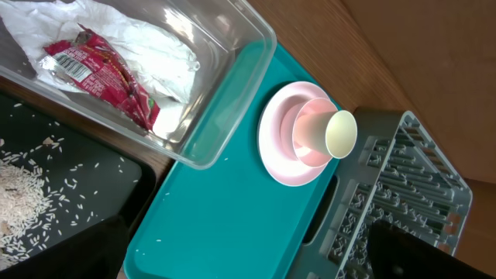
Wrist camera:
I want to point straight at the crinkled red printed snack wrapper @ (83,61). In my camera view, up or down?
up

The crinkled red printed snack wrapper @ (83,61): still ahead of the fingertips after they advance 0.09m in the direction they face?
Yes

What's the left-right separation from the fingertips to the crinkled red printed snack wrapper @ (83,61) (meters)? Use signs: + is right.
-0.160

